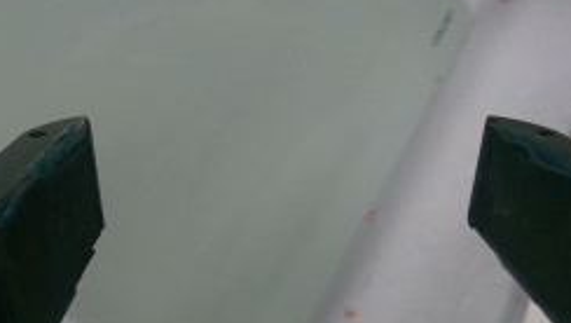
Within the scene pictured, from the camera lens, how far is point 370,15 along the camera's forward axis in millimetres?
221

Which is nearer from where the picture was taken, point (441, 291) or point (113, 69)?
point (113, 69)

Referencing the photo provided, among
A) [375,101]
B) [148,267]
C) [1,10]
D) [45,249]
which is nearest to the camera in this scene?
[45,249]

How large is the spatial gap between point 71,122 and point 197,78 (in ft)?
0.29

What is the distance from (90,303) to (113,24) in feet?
0.29

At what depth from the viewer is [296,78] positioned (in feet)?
0.65

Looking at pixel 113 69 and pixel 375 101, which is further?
pixel 375 101

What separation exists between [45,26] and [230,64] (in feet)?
0.20

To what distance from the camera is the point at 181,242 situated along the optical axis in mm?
171

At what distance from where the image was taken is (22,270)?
6.7 centimetres

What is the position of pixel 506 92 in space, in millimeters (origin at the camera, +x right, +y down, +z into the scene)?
(97, -30, 230)

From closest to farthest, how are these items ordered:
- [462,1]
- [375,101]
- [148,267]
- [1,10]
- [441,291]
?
[1,10], [148,267], [441,291], [375,101], [462,1]

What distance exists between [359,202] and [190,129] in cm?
8.2

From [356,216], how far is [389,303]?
0.128 ft

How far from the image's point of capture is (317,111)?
0.671ft

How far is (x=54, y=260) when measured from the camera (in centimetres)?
7.6

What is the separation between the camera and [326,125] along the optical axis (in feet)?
0.68

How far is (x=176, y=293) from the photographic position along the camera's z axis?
170 millimetres

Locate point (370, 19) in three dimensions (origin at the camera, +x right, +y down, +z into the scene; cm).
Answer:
(3.6, -6.0, 22.1)

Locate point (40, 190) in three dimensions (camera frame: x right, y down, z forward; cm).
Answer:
(-3.6, 0.4, 7.3)

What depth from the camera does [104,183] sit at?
15.7 centimetres

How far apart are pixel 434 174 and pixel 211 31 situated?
111 millimetres

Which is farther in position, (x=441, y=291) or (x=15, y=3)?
(x=441, y=291)
